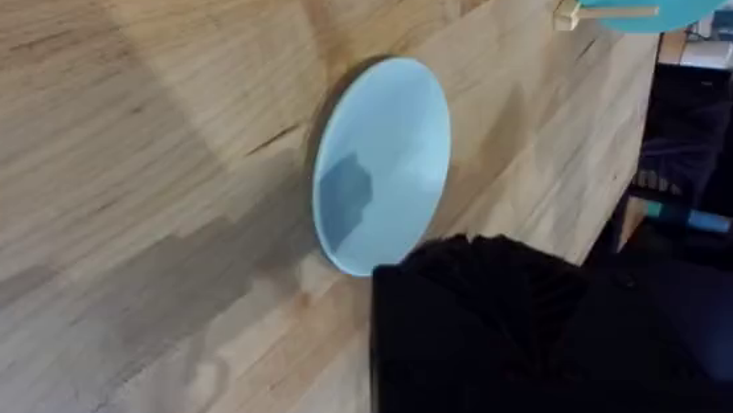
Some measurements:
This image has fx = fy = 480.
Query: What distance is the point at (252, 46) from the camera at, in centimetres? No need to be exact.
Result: 18 centimetres
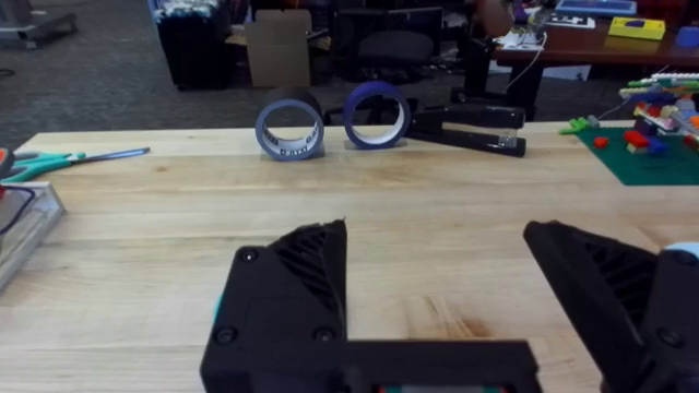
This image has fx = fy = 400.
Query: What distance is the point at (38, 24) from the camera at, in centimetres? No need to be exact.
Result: 431 centimetres
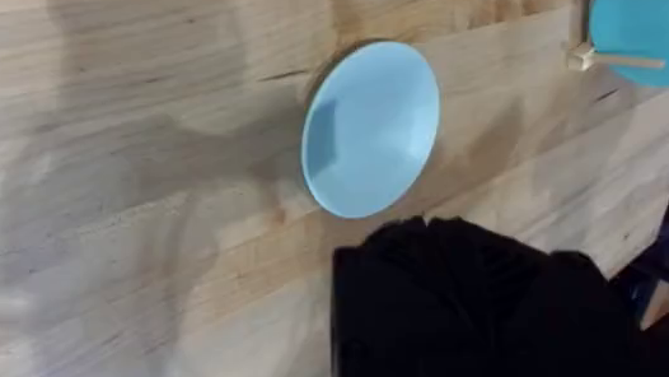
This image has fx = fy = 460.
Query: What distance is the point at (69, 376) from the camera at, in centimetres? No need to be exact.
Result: 23 centimetres
